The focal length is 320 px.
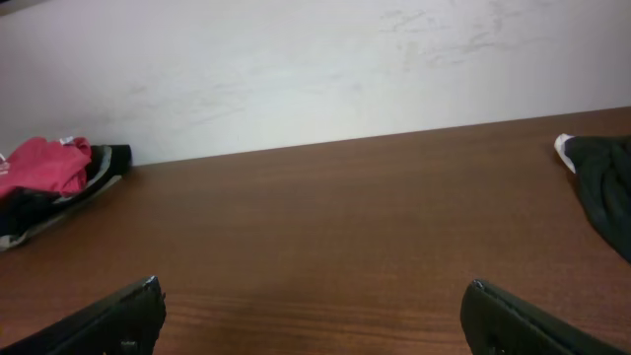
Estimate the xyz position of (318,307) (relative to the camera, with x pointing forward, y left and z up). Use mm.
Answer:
(307, -6, -126)

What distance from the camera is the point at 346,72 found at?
0.574 metres

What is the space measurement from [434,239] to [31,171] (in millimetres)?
689

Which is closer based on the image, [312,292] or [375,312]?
[375,312]

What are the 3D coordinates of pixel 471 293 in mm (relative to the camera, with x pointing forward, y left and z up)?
(91, -45, -33)

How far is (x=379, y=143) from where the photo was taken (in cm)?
59.4

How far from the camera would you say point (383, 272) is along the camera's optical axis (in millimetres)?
327

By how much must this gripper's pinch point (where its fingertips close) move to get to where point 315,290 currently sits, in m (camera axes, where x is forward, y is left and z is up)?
(0.232, -0.004, -0.082)

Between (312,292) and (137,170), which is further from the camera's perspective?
(137,170)

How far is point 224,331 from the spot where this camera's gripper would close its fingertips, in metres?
0.255

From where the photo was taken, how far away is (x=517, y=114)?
21.78 inches

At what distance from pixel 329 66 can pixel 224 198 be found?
0.298m

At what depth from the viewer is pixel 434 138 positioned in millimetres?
564

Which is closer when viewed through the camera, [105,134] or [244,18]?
[244,18]

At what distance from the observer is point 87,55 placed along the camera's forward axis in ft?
2.168

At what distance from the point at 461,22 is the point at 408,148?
21.3cm

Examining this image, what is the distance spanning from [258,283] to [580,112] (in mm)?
582

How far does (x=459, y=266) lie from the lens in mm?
311

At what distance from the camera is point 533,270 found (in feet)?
0.947

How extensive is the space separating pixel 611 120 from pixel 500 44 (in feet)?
0.667

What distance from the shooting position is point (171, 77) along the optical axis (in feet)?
2.127

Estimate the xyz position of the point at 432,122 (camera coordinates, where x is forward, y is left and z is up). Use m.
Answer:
(0.591, -0.222, 0.099)

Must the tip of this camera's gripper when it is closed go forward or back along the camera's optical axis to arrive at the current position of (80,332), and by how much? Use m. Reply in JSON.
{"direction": "back", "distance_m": 0.033}

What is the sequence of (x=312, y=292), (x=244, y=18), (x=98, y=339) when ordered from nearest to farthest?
1. (x=98, y=339)
2. (x=312, y=292)
3. (x=244, y=18)

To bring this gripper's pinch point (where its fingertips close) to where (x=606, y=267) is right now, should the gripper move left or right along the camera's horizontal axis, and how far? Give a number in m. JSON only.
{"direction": "right", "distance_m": 0.256}

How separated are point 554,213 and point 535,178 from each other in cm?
7.2

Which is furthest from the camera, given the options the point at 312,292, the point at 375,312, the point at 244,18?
the point at 244,18
